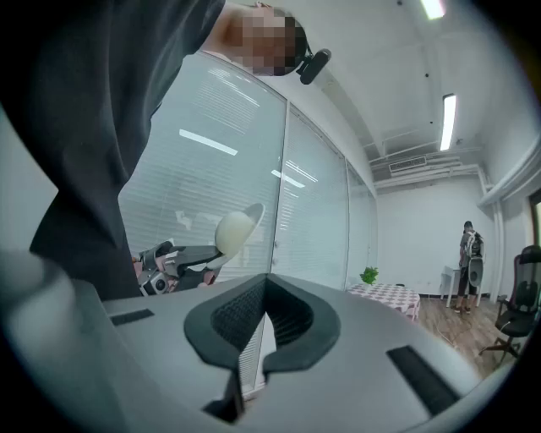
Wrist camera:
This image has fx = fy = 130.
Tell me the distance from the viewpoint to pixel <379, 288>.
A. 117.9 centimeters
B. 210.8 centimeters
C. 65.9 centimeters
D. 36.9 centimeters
A

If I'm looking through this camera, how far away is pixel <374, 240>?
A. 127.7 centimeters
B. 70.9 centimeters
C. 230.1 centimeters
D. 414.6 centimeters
C

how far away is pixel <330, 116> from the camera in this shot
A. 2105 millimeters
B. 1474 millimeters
B

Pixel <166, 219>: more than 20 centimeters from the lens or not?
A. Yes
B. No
A

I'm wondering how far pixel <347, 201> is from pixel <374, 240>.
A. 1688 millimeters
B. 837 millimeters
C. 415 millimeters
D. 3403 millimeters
A

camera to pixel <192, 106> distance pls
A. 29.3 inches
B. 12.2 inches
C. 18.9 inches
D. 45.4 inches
C

